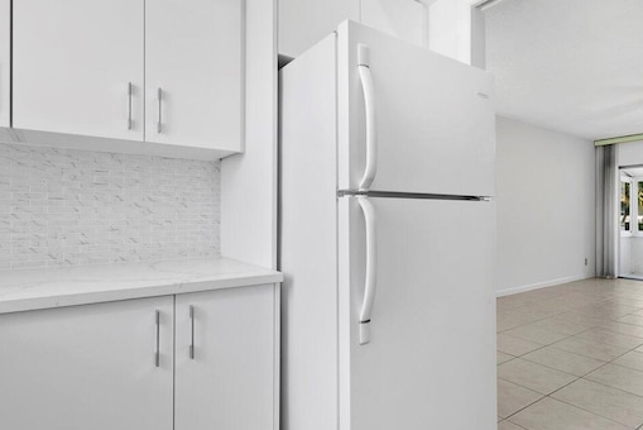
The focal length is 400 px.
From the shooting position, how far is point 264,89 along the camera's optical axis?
1678 millimetres

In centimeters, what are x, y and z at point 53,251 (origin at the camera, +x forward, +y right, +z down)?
(175, -112, 15)

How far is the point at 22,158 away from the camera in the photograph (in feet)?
5.59

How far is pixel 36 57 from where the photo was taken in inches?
56.2

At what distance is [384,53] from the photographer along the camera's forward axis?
4.36ft

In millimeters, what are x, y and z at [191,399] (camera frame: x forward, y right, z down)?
(1392, -441, 627)

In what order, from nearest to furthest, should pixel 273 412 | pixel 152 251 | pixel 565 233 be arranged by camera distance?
1. pixel 273 412
2. pixel 152 251
3. pixel 565 233

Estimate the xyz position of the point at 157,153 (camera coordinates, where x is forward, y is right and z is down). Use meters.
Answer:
(1.91, -0.76, -0.28)

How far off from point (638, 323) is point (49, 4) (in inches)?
215

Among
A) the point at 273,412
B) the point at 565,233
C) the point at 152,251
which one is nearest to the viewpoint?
the point at 273,412

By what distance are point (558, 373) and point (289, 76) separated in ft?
9.32

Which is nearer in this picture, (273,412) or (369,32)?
(369,32)

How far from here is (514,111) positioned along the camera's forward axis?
5.46 meters

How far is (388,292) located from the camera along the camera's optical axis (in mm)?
1324

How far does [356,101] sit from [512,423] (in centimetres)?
203

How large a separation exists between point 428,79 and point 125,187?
1.42m

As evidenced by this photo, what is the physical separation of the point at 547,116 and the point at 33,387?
6.39m

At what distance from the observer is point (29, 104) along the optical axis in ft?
4.66

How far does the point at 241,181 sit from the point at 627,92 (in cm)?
495

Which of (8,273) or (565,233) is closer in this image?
(8,273)

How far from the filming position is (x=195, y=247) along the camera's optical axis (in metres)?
2.06

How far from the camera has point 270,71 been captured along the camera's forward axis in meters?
1.64

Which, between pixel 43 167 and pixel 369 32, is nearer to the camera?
pixel 369 32
